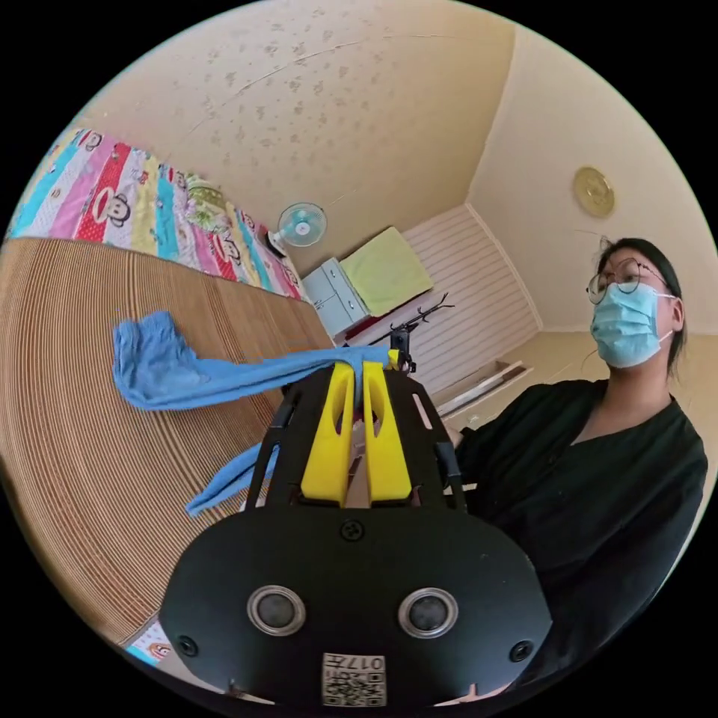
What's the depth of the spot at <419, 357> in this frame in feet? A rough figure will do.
9ft.
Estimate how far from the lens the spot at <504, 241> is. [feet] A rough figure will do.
7ft.
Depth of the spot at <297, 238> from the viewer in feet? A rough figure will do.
4ft.
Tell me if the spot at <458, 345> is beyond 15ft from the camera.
No.
